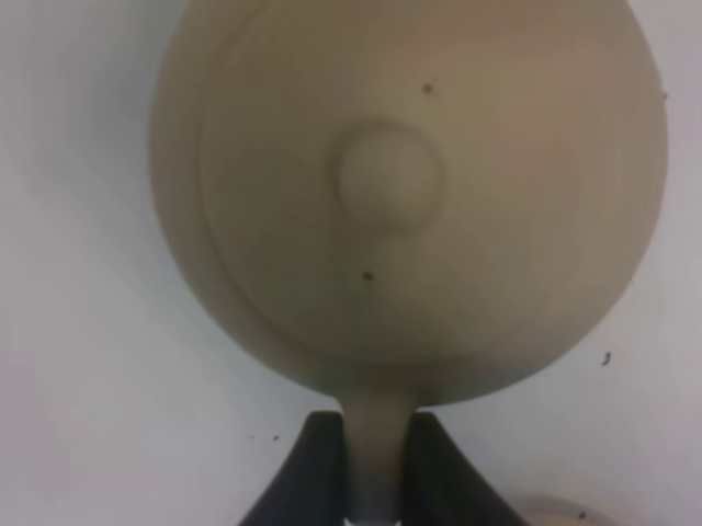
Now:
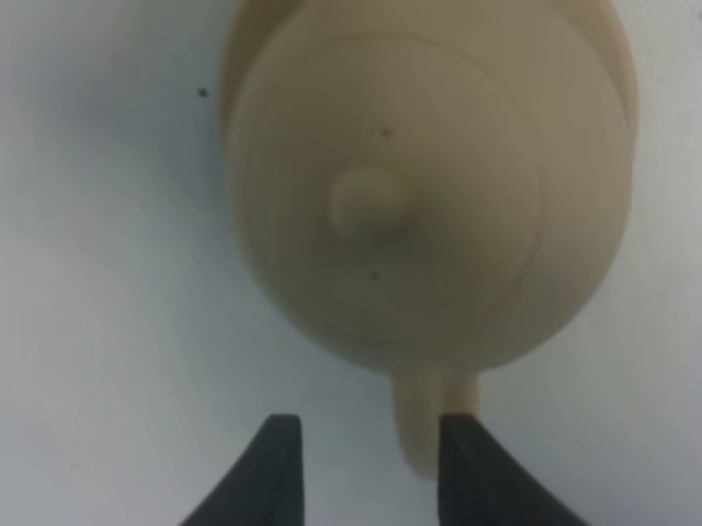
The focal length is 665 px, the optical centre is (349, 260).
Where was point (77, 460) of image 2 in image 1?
out of view
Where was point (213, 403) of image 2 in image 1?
out of view
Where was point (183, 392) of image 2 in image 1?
out of view
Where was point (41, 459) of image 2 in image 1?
out of view
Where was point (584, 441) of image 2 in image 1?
out of view
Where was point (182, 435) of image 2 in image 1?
out of view
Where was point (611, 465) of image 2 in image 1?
out of view
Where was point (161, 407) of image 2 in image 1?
out of view
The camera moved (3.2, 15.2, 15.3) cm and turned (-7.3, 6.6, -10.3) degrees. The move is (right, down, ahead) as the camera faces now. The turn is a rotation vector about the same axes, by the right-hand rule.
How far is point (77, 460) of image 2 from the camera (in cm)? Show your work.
Same point in image 1: out of view, so can't triangulate
Depth ≈ 24.7 cm
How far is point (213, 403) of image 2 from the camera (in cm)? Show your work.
Same point in image 1: out of view, so can't triangulate
Depth ≈ 22.5 cm
